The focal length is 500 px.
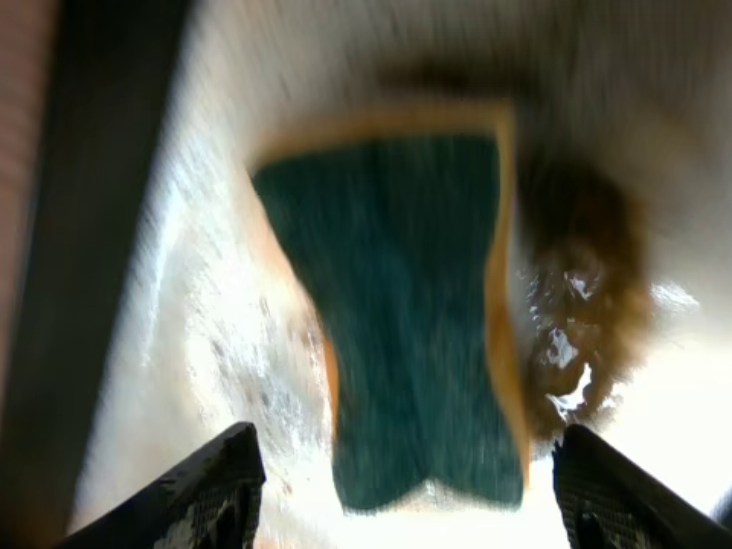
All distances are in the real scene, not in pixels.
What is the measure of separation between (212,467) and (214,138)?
0.080 metres

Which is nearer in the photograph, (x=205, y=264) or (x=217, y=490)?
(x=217, y=490)

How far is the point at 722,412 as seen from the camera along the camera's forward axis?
0.126 m

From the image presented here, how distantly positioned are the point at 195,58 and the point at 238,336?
7.1 cm

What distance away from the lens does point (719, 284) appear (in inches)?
4.57

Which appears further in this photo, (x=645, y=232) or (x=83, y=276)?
(x=83, y=276)

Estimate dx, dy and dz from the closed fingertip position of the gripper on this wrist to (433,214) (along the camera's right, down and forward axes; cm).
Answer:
(0.7, -4.6, 0.2)

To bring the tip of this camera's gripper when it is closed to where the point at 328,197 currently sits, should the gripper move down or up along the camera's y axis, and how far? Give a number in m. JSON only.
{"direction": "up", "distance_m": 0.049}

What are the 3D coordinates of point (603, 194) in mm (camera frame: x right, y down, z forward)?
(57, -19, 114)

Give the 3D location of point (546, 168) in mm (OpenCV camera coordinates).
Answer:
(43, -25, 114)

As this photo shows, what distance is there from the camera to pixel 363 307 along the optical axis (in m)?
0.105

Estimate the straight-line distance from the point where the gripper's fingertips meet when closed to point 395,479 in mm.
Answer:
28

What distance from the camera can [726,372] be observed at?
0.402ft

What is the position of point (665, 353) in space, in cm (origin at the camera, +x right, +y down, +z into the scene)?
(7.9, 2.1, 12.4)

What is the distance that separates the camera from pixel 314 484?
153 millimetres

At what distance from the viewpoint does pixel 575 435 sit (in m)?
0.084

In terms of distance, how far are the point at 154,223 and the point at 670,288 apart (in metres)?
0.133

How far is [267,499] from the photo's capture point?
0.157m

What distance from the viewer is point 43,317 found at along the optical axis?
150mm

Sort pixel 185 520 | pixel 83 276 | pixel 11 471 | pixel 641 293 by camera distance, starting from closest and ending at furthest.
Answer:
pixel 185 520 → pixel 641 293 → pixel 83 276 → pixel 11 471

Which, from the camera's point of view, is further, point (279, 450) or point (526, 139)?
point (279, 450)

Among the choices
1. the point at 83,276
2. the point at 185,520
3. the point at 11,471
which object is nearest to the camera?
the point at 185,520

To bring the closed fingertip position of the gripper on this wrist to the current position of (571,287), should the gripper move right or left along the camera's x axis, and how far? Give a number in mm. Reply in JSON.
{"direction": "right", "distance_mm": 45}

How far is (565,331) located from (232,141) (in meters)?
0.096

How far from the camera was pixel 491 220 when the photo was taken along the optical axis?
3.83 inches

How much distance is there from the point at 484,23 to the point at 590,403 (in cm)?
10.0

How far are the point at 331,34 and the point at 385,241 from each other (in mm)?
51
